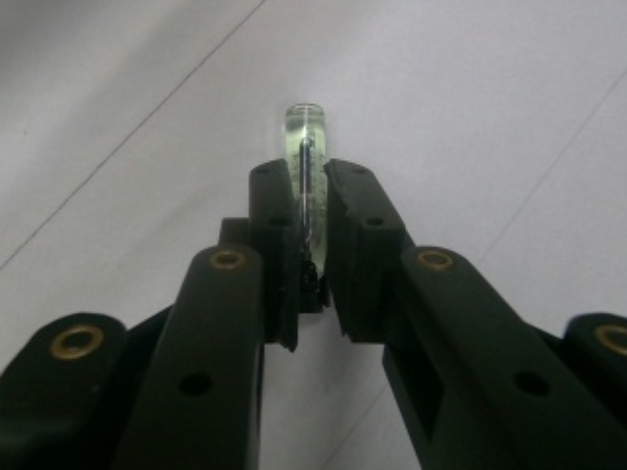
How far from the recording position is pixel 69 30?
113mm

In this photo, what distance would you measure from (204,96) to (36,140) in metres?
0.046

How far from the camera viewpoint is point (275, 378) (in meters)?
0.105

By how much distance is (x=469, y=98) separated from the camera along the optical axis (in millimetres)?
125

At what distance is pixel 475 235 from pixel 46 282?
113 mm

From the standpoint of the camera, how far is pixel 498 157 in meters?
0.123

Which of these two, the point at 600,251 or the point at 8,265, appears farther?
the point at 600,251

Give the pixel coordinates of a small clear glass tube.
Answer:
(306, 124)

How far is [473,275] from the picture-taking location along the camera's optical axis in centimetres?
7.6

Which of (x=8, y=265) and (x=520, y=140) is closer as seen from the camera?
(x=8, y=265)

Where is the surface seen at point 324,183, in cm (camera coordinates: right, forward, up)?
(0.2, 10.3, 1.2)

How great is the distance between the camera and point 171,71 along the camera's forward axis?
115mm

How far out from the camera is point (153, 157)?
11.0 cm

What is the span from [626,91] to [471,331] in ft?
0.369

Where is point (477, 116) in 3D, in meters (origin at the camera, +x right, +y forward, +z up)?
(0.046, 0.125, 0.034)

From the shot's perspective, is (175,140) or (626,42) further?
(626,42)

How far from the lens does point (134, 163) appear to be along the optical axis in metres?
0.109

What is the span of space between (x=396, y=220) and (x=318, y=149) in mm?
29
